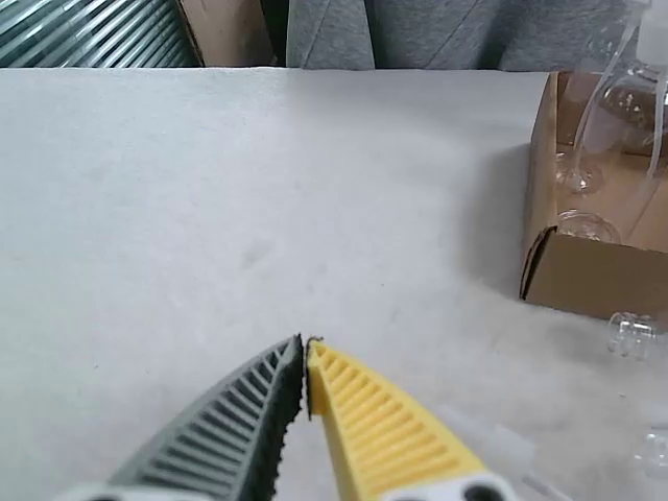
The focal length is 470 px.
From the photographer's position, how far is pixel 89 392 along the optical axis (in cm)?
21.4

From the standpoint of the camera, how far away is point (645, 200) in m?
0.286

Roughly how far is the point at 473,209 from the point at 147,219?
0.644 ft

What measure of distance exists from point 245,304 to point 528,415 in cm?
14.0

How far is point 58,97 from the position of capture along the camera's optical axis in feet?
1.300

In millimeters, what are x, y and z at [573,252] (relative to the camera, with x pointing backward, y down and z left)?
(-215, 0, -108)

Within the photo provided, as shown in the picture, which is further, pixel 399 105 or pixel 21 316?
pixel 399 105

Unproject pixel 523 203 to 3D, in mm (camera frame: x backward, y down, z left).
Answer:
(-285, -30, -113)

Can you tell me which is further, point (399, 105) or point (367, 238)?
point (399, 105)

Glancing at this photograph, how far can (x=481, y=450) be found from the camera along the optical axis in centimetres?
18.9

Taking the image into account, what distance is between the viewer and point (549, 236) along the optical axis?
0.710 ft

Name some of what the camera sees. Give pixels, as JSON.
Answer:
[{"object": "brown board", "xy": [225, 31]}, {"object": "ribbed blue-green panel", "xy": [85, 31]}]

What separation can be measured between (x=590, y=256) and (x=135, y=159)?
0.289 meters

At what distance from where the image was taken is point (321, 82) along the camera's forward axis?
388 mm

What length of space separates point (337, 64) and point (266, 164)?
0.513 ft

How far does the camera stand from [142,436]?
0.201 meters

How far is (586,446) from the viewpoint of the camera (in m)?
0.187

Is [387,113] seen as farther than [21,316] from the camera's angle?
Yes
